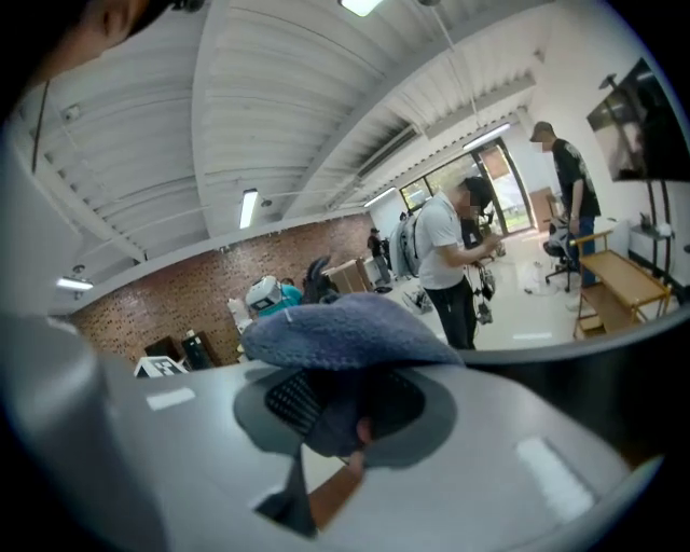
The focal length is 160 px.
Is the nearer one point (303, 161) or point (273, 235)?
point (303, 161)

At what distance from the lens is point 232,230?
306.0cm

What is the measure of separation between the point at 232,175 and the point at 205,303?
2423 millimetres

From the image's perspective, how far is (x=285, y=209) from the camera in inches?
140.62

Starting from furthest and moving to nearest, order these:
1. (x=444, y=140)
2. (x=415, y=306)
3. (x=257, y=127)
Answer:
(x=444, y=140)
(x=415, y=306)
(x=257, y=127)

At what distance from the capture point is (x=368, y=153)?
107.86 inches

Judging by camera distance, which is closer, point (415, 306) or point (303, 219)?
point (415, 306)

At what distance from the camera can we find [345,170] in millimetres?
3102

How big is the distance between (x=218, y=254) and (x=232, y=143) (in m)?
2.370

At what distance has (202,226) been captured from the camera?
2.548m

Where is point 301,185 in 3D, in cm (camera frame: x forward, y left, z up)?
(278.4, 86.8, 155.0)

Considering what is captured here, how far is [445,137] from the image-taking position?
2820mm

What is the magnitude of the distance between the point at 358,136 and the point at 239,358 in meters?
4.474

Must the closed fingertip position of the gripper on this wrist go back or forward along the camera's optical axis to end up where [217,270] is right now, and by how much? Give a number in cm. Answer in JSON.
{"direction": "forward", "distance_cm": 267.4}

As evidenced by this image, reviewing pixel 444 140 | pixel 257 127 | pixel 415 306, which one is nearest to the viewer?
pixel 257 127

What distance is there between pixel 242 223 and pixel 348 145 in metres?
2.231

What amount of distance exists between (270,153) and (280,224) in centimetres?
219.1

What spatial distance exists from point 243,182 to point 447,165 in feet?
16.661

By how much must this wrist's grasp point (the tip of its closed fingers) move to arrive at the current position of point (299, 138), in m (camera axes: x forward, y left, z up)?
(1.625, 0.625, 1.751)

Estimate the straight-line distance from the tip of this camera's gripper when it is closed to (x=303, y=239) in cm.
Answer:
424.5

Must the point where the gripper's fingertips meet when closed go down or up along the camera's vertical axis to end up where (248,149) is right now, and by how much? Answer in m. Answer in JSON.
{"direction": "up", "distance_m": 1.483}

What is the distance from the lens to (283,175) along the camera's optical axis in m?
2.381

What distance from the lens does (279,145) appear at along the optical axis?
1.690 m

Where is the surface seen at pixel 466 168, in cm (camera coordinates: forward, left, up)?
(344.8, -327.6, 275.7)

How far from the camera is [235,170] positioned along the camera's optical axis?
1.715 meters

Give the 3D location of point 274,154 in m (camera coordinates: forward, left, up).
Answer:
(1.818, 0.993, 1.544)
